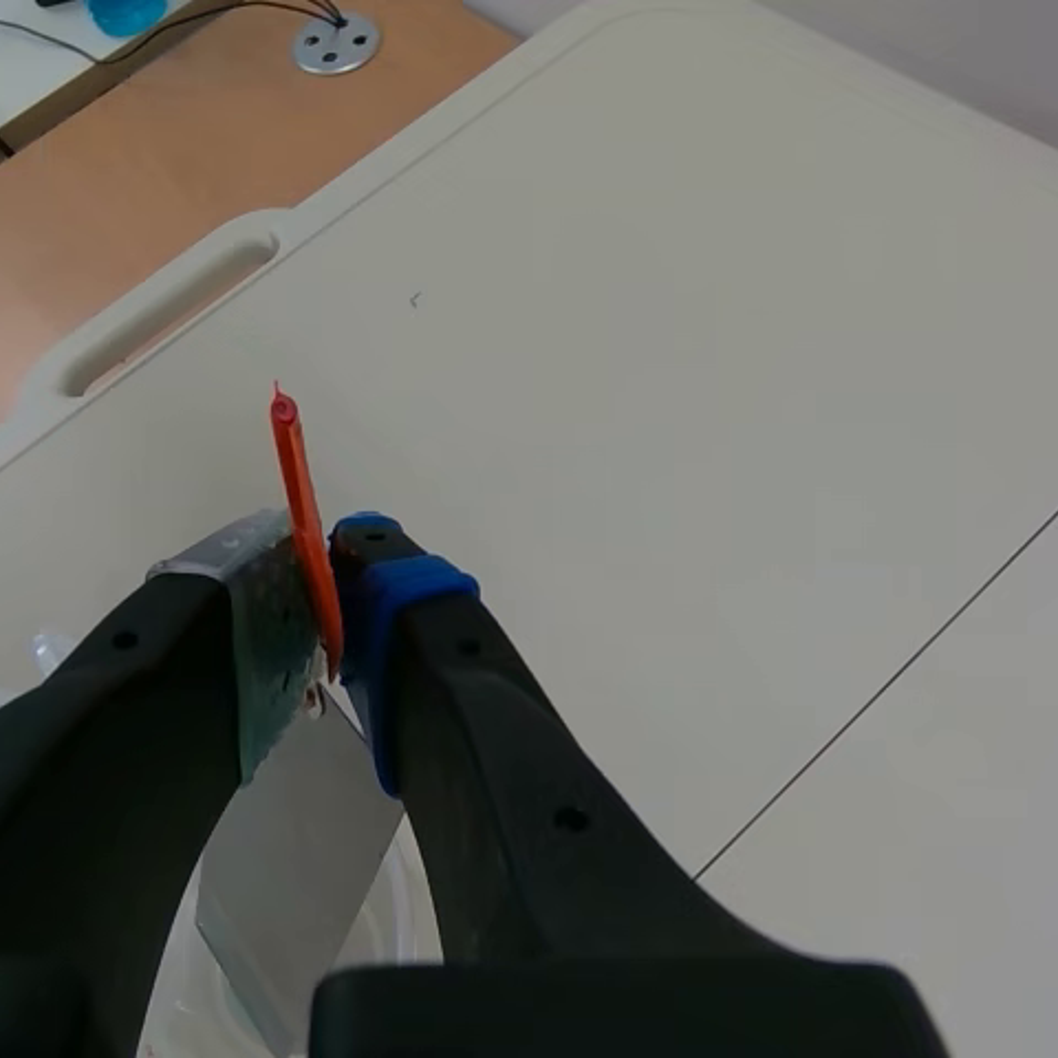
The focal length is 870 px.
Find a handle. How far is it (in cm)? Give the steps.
Pixel: (243, 247)
Edge pixels: (17, 410), (285, 217)
Size in pixels = sqrt((285 - 17)^2 + (410 - 217)^2) = 330 px
Physical size ≈ 13.2 cm
Distance from the camera = focal length * physical size / size in pixels = 870 * 13.2 / 330 = 34.8 cm
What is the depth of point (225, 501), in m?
0.302
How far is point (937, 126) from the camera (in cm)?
32.3
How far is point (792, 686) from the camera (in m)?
0.247
